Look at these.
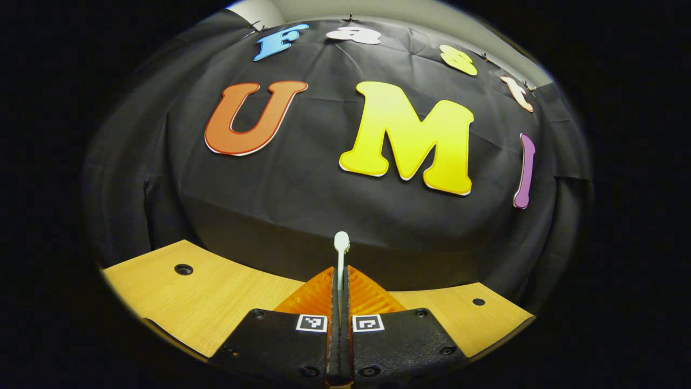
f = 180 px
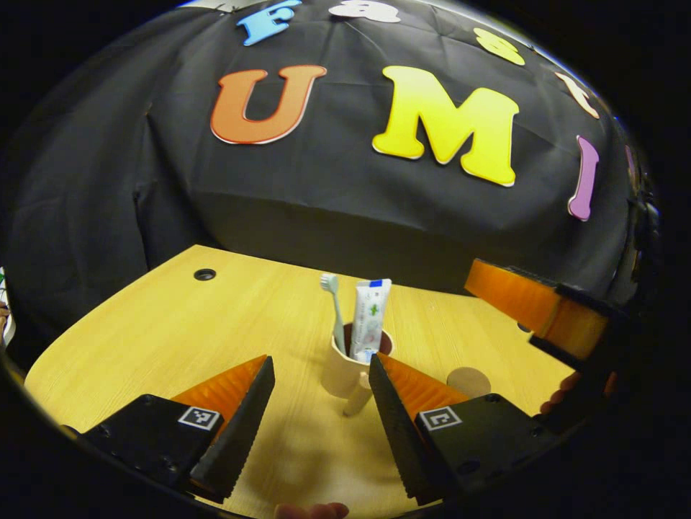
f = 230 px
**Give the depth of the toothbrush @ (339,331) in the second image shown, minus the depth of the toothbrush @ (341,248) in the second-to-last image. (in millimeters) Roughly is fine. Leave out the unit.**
77

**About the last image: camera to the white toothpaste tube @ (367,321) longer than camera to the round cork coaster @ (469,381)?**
No

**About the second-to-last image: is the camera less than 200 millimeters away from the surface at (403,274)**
No

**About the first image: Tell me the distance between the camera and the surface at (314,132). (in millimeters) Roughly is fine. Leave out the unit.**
363

